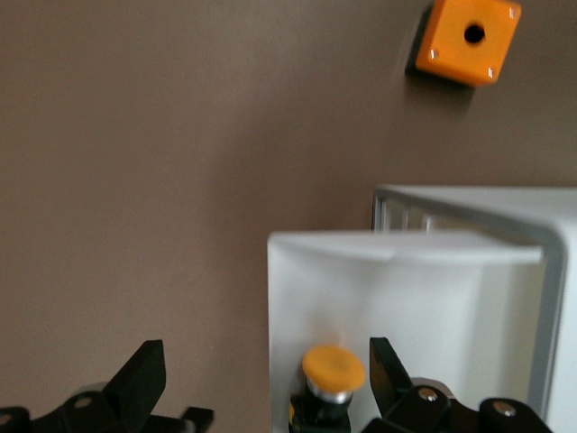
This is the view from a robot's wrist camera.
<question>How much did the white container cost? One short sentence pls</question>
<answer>I can't tell its price from the photo.</answer>
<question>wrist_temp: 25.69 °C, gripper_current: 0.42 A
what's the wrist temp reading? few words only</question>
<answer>25.69 °C</answer>
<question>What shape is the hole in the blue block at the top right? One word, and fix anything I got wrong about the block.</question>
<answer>Orange</answer>
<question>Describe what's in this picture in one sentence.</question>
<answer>A black gripper reaches over a brown surface toward a white open container or compartment with a grey edge, with an orange round-topped item between its jaws and an orange block with a dark hole near the top right.</answer>
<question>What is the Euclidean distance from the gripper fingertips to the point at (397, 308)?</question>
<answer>~0.099 meters</answer>
